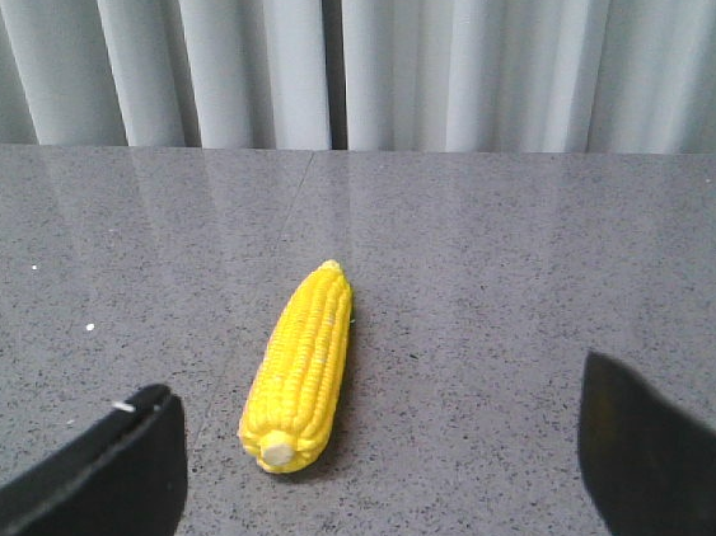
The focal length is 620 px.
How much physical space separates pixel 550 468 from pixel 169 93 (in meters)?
0.609

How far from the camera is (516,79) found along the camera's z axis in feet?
2.271

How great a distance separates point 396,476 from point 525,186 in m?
0.390

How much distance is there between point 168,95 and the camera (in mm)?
747

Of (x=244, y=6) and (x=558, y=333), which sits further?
(x=244, y=6)

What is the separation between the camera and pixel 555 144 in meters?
0.711

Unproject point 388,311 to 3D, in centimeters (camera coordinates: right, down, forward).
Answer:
(2.3, 3.3, 46.5)

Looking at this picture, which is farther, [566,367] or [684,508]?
[566,367]

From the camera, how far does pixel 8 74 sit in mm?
745

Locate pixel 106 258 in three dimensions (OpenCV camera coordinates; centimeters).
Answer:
(-21.3, -0.8, 53.9)

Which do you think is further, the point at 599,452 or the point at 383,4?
the point at 383,4

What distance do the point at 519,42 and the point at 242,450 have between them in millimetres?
524

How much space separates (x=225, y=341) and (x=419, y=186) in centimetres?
29.2

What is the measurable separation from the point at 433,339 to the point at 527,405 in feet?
0.269

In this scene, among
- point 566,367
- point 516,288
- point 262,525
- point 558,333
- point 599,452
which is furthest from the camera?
point 516,288

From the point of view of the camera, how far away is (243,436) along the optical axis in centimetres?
32.7

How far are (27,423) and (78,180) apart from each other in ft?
1.207

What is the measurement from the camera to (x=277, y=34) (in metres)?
0.686

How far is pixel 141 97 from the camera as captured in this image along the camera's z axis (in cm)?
73.4

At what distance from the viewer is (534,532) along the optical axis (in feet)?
1.013

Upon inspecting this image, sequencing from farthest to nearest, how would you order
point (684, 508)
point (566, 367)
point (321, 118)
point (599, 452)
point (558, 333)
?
point (321, 118)
point (558, 333)
point (566, 367)
point (599, 452)
point (684, 508)

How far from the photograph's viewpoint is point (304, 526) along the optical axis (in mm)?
317

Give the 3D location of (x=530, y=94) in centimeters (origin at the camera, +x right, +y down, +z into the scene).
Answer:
(19.4, -19.5, 69.6)
